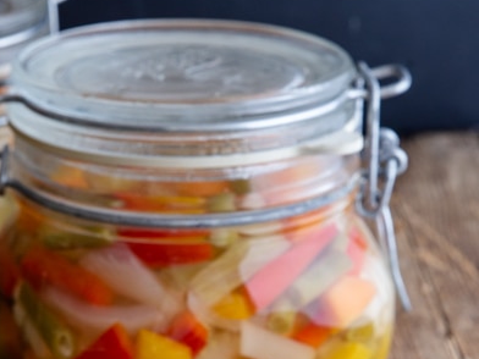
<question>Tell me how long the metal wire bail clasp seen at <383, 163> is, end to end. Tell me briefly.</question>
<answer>Maybe 75 millimeters.</answer>
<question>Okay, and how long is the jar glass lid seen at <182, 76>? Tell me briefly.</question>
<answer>Probably 102 millimeters.</answer>
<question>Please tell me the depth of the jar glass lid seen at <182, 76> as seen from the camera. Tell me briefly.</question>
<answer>Roughly 567 millimeters.</answer>
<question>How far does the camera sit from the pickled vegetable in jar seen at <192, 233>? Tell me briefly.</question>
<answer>Around 537 millimeters.</answer>
